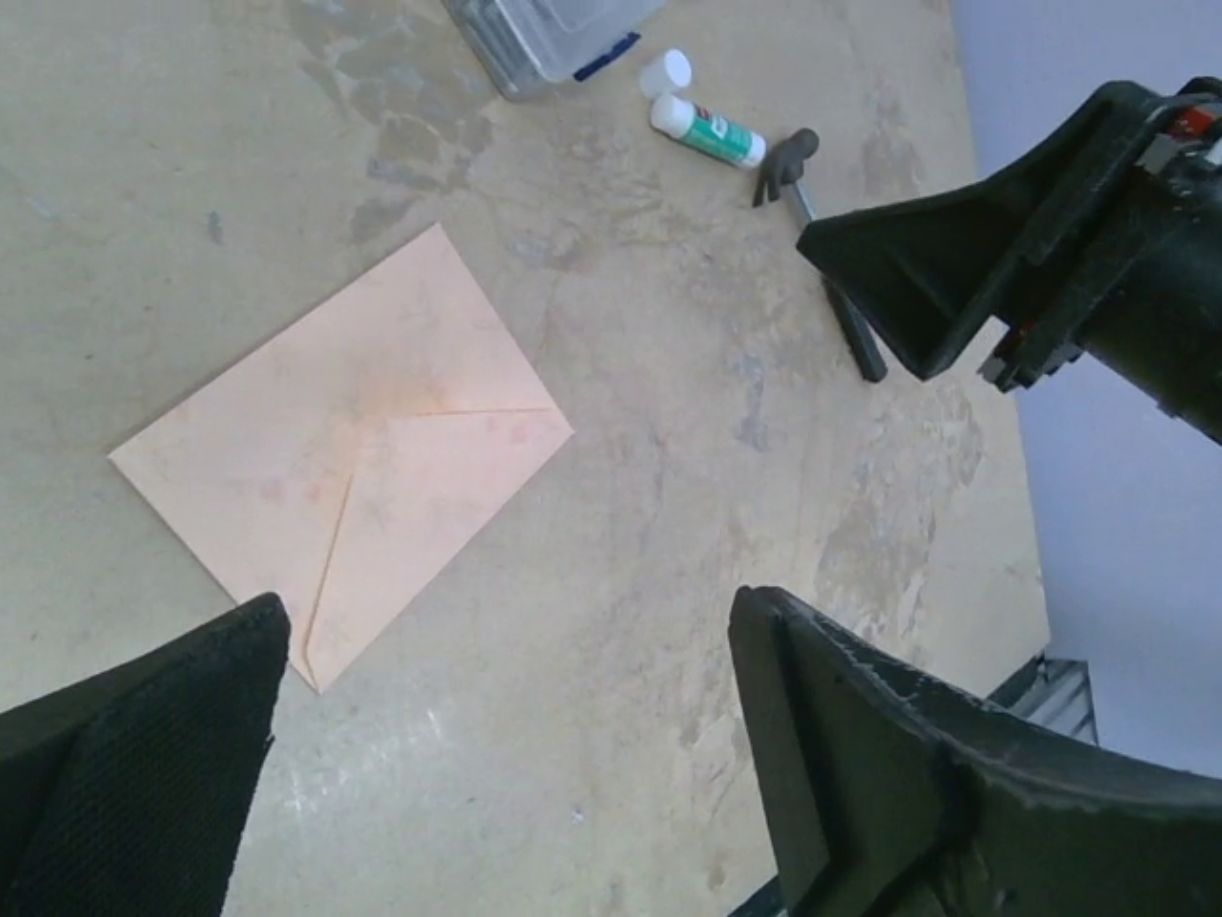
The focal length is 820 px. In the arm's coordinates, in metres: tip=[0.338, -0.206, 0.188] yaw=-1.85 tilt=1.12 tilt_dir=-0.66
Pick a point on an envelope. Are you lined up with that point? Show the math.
Envelope: at (337, 463)
Spot straight below the gripper: (231, 592)
Error right in the image ≈ 0.035 m
Error up in the image ≈ 0.049 m
Image right, in the arm's axes = (cos(yaw), sin(yaw)) = (cos(-1.85), sin(-1.85)) = (-0.276, -0.961)
Image up, in the arm's axes = (-sin(yaw), cos(yaw)) = (0.961, -0.276)
Move = error right * image right + error up * image up = 0.035 * (-0.276, -0.961) + 0.049 * (0.961, -0.276) = (0.037, -0.047) m
Target = tip + move = (0.338, -0.206) + (0.037, -0.047) = (0.375, -0.253) m
Length of the move = sqrt(0.037^2 + (-0.047)^2) = 0.060 m
Lined up (within 0.02 m)? 0.060 >= 0.02, so no
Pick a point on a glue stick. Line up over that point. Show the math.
Glue stick: at (680, 119)
Spot straight below the gripper: (231, 592)
Error right in the image ≈ 0.203 m
Error up in the image ≈ 0.245 m
Image right, in the arm's axes = (cos(yaw), sin(yaw)) = (cos(-1.85), sin(-1.85)) = (-0.276, -0.961)
Image up, in the arm's axes = (-sin(yaw), cos(yaw)) = (0.961, -0.276)
Move = error right * image right + error up * image up = 0.203 * (-0.276, -0.961) + 0.245 * (0.961, -0.276) = (0.179, -0.263) m
Target = tip + move = (0.338, -0.206) + (0.179, -0.263) = (0.517, -0.469) m
Length of the move = sqrt(0.179^2 + (-0.263)^2) = 0.318 m
Lined up before the move (within 0.02 m)? 0.318 >= 0.02, so no
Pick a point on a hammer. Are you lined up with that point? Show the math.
Hammer: at (793, 151)
Spot straight below the gripper: (231, 592)
Error right in the image ≈ 0.299 m
Error up in the image ≈ 0.262 m
Image right, in the arm's axes = (cos(yaw), sin(yaw)) = (cos(-1.85), sin(-1.85)) = (-0.276, -0.961)
Image up, in the arm's axes = (-sin(yaw), cos(yaw)) = (0.961, -0.276)
Move = error right * image right + error up * image up = 0.299 * (-0.276, -0.961) + 0.262 * (0.961, -0.276) = (0.169, -0.360) m
Target = tip + move = (0.338, -0.206) + (0.169, -0.360) = (0.507, -0.566) m
Length of the move = sqrt(0.169^2 + (-0.360)^2) = 0.398 m
Lined up (within 0.02 m)? 0.398 >= 0.02, so no
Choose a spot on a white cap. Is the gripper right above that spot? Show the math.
White cap: at (669, 71)
Spot straight below the gripper: (231, 592)
Error right in the image ≈ 0.190 m
Error up in the image ≈ 0.265 m
Image right, in the arm's axes = (cos(yaw), sin(yaw)) = (cos(-1.85), sin(-1.85)) = (-0.276, -0.961)
Image up, in the arm's axes = (-sin(yaw), cos(yaw)) = (0.961, -0.276)
Move = error right * image right + error up * image up = 0.190 * (-0.276, -0.961) + 0.265 * (0.961, -0.276) = (0.202, -0.256) m
Target = tip + move = (0.338, -0.206) + (0.202, -0.256) = (0.540, -0.462) m
Length of the move = sqrt(0.202^2 + (-0.256)^2) = 0.326 m
Lined up (within 0.02 m)? 0.326 >= 0.02, so no
